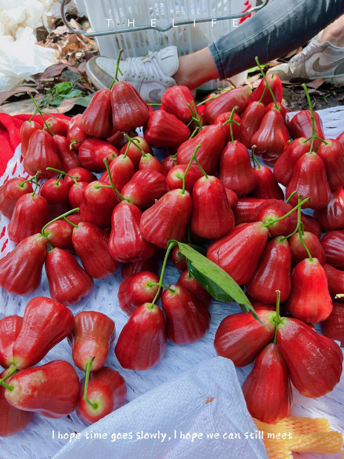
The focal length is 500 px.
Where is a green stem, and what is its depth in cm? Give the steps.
Location: (300, 228)
Edges: (297, 194), (309, 261)
Apparent span = sqrt((309 - 297)^2 + (261 - 194)^2) = 68 px
True span: about 8.5 cm
Distance from the camera = focal length * true span / apparent span = 500 * 8.5 / 68 = 62.5 cm
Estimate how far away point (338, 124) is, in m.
0.969
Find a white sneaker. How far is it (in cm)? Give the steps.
Location: (138, 72)
Edges: (86, 73), (175, 71)
Apparent span = sqrt((175 - 86)^2 + (73 - 71)^2) = 89 px
True span: about 21.9 cm
Distance from the camera = focal length * true span / apparent span = 500 * 21.9 / 89 = 123.0 cm
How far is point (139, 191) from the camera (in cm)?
72.2
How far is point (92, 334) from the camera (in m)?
0.652
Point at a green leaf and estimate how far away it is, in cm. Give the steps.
Location: (215, 279)
Edges: (169, 241), (260, 320)
Apparent span = sqrt((260 - 169)^2 + (320 - 241)^2) = 121 px
True span: about 14.0 cm
Distance from the camera = focal length * true span / apparent span = 500 * 14.0 / 121 = 57.9 cm
